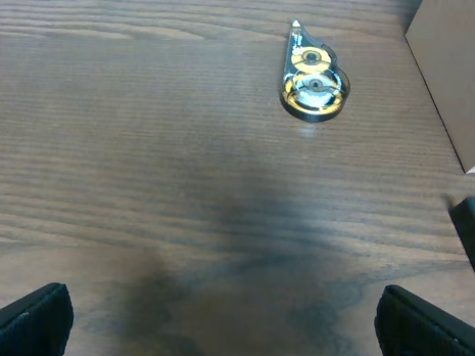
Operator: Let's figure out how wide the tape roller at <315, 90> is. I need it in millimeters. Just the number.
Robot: 45
